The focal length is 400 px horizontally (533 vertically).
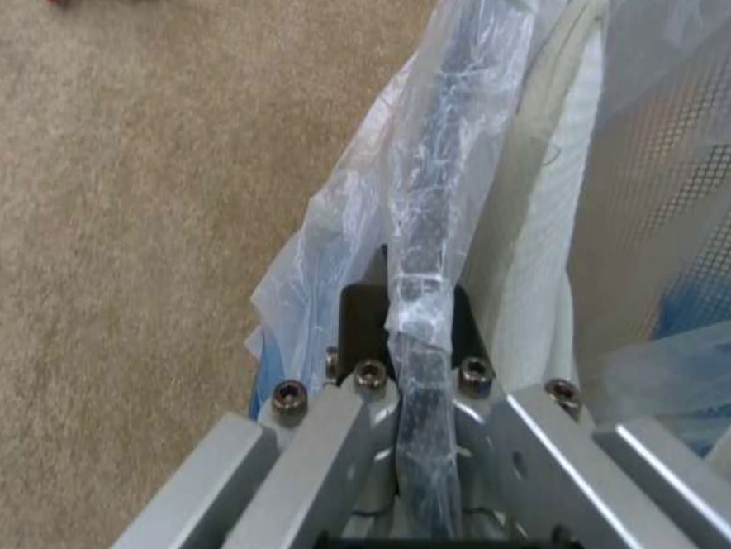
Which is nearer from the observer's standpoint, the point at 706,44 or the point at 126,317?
the point at 706,44

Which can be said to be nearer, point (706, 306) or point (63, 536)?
point (706, 306)

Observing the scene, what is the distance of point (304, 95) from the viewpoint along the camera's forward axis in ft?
1.445

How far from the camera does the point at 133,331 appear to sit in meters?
0.347

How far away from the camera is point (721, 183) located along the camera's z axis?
0.591 feet

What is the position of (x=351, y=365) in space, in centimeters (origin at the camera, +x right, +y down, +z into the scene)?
(-0.3, 1.7, 10.3)

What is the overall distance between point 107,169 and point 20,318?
0.123m

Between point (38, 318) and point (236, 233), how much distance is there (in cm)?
17.3

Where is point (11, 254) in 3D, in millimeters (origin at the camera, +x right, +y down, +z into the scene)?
(-311, -13, 347)

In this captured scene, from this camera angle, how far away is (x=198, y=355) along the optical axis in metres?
0.350

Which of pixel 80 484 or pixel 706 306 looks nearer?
pixel 706 306

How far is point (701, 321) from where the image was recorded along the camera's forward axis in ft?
0.664

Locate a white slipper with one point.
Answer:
[541, 227]

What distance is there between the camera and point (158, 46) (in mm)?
428

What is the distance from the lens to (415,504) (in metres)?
0.096

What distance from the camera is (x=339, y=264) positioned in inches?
6.04

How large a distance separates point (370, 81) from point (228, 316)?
0.251 metres

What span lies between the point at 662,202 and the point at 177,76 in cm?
42.9
